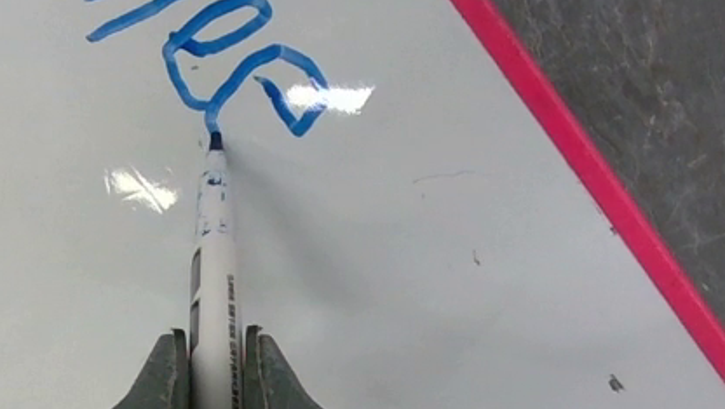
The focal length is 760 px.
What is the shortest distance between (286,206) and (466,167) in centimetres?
4.1

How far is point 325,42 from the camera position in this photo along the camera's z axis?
0.163m

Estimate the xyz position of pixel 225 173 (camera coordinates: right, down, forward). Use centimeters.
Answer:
(-3.1, -0.7, 16.9)

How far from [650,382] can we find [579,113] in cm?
24.7

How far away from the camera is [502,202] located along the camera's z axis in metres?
0.169

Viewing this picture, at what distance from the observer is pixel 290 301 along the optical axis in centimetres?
18.7

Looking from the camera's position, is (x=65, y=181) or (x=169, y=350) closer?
(x=169, y=350)

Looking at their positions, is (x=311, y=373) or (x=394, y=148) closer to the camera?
(x=394, y=148)

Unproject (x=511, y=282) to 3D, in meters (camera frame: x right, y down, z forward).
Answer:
(0.032, 0.018, 0.175)

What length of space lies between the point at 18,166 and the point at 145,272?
0.044 metres

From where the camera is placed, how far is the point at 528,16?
39.9cm

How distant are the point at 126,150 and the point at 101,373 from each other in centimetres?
7.0

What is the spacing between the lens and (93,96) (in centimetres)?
17.7

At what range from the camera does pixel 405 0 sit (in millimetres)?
158

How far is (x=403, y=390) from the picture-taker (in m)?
0.189

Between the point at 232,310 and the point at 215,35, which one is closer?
the point at 232,310

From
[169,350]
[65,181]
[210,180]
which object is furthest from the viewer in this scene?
[65,181]

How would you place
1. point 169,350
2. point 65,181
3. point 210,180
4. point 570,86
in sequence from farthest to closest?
point 570,86, point 65,181, point 210,180, point 169,350

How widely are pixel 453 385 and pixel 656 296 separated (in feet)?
0.160

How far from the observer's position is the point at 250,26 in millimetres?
165

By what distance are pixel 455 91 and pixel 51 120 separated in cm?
9.8

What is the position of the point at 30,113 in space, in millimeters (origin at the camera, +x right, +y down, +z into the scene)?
(-84, -23, 182)

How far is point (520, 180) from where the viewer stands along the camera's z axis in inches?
6.55
